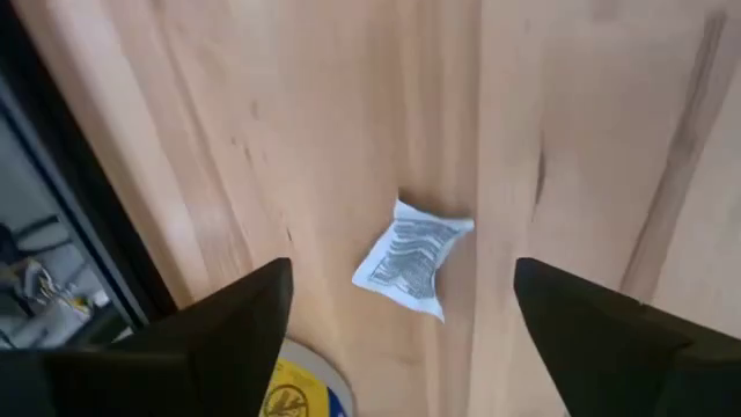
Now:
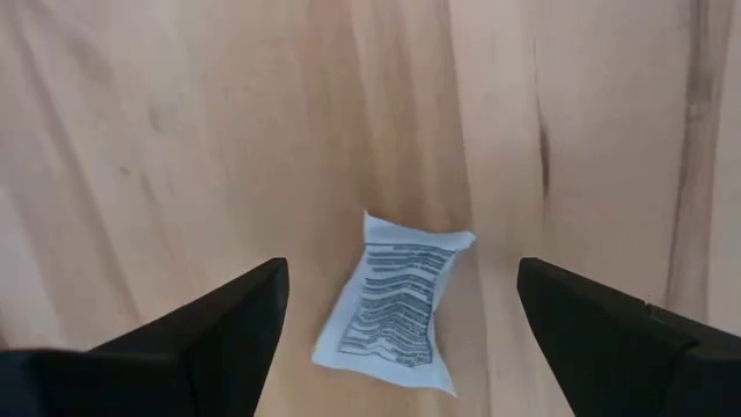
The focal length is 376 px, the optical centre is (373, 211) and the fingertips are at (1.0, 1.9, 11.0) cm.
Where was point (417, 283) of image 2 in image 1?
[430, 247]
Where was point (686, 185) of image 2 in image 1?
[653, 215]
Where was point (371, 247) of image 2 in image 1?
[397, 221]
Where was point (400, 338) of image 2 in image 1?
[412, 280]
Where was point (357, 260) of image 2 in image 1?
[387, 225]
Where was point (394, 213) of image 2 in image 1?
[418, 199]
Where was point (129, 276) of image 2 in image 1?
[236, 211]
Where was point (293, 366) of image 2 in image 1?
[338, 280]
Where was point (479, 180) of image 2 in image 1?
[486, 185]
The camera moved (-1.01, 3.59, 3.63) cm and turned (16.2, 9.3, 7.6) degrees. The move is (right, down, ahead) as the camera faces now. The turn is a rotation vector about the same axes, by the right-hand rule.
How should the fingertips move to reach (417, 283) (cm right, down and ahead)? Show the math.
Match in image 1: (430, 247)
Lens distortion: small
Without the rotation = (430, 247) rotated by (-16.2, -9.3, -7.6) degrees = (382, 355)
Disparity in y = 355 - 283 = 72 px
Pixels from centre = 355 - 211 = 144 px
Depth = (focal length * move down - pixels from centre * move ahead) / disparity = (376 * 3.59 - 144 * 3.63) / 72 = (1349.84 - 522.72) / 72 = 827.12 / 72 = 11.5 cm
Right of the camera = (x - centre x) * depth / focal length = (417 - 373) * 11.5 / 376 = 1.3 cm
Down from the camera = (y - centre y) * depth / focal length = (283 - 211) * 11.5 / 376 = 2.2 cm
Offset = (right, down, depth) - fingertips = (1.3, 2.2, 11.5) - (1.0, 1.9, 11.0) = (0.3, 0.3, 0.5) cm
Between the fingers? yes
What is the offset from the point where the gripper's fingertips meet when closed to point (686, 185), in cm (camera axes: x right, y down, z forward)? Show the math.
Match in image 1: (653, 215)
Lens distortion: small
Without the rotation = (653, 215) rotated by (-16.2, -9.3, -7.6) degrees = (579, 287)
Disparity in x = 579 - 686 = -107 px
Pixels from centre = 579 - 373 = 206 px
Depth = (focal length * move right - pixels from centre * move ahead) / disparity = (376 * (-1.01) - 206 * 3.63) / (-107) = (-379.76 - 747.78) / (-107) = -1127.54 / (-107) = 10.5 cm
Right of the camera = (x - centre x) * depth / focal length = (686 - 373) * 10.5 / 376 = 8.7 cm
Down from the camera = (y - centre y) * depth / focal length = (185 - 211) * 10.5 / 376 = -0.7 cm
Offset = (right, down, depth) - fingertips = (8.7, -0.7, 10.5) - (1.0, 1.9, 11.0) = (7.7, -2.6, -0.5) cm
Between the fingers? no
